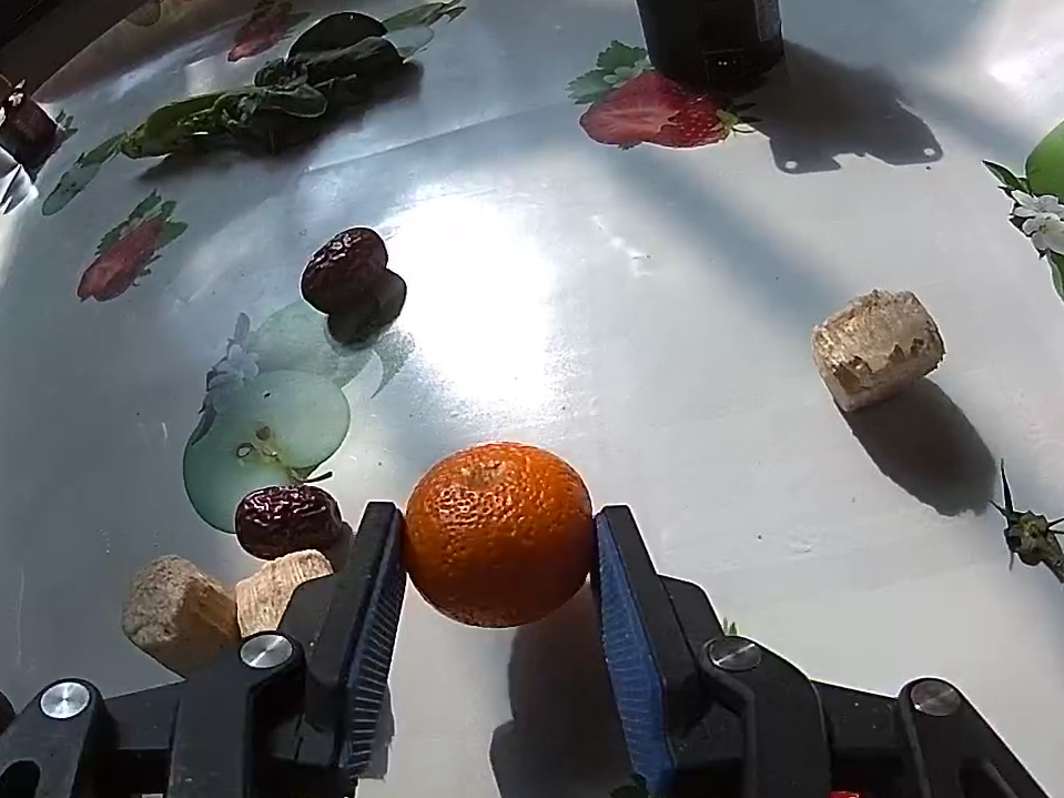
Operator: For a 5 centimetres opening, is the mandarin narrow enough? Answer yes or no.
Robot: yes
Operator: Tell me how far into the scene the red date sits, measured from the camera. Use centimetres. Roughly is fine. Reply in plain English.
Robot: It's roughly 16 centimetres from the lens.
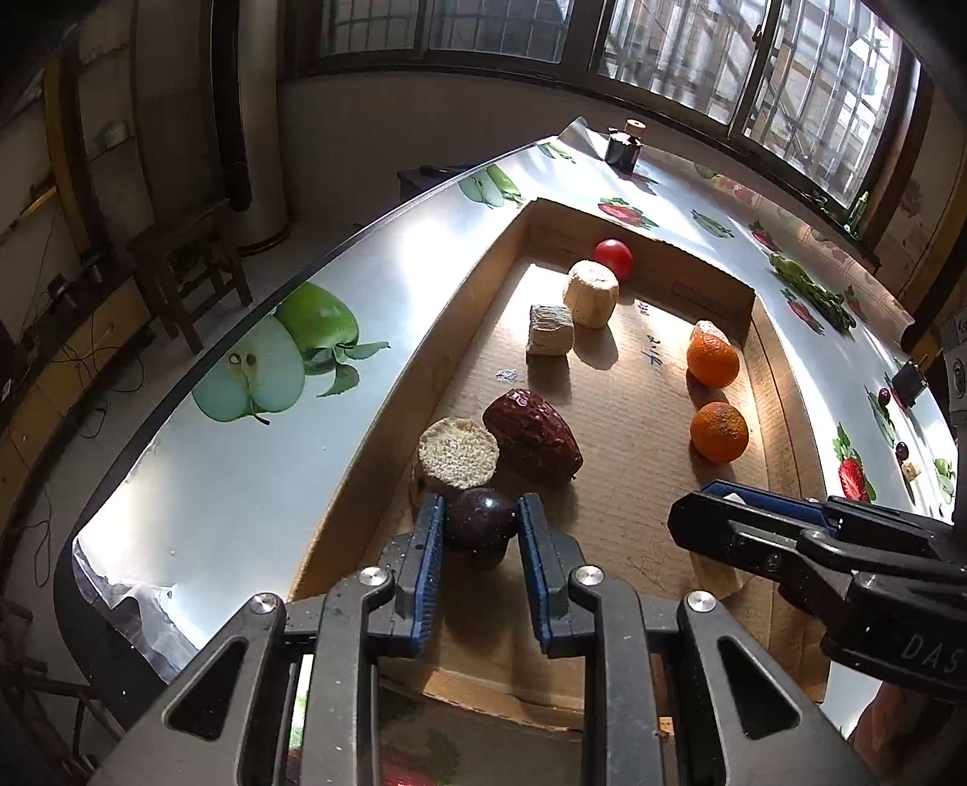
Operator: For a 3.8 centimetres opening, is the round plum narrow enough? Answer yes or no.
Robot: yes
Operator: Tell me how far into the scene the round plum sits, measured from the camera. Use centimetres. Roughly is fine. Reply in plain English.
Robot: It's roughly 11 centimetres from the lens.
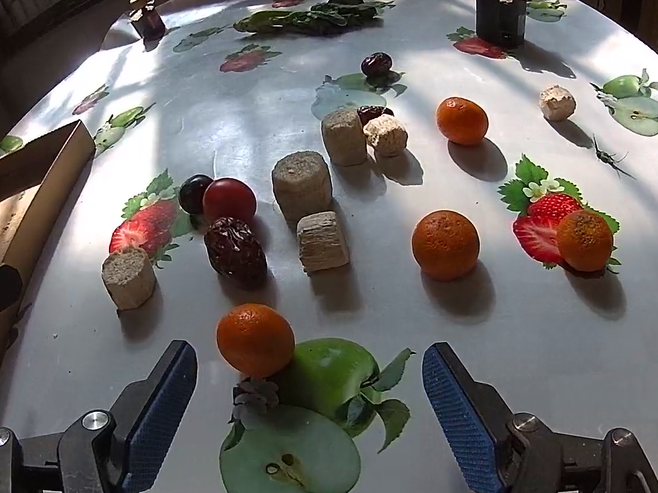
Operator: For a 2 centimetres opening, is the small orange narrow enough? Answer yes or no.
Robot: no
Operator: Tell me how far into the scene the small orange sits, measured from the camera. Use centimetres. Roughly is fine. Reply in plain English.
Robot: It's roughly 14 centimetres from the lens.
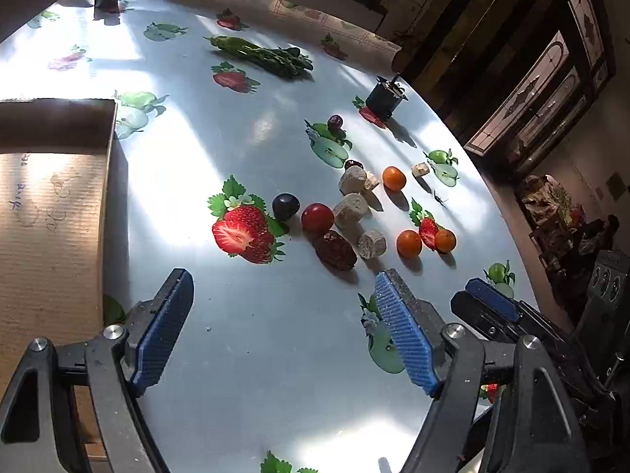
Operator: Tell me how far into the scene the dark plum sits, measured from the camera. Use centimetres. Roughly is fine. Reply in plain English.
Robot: It's roughly 27 centimetres from the lens.
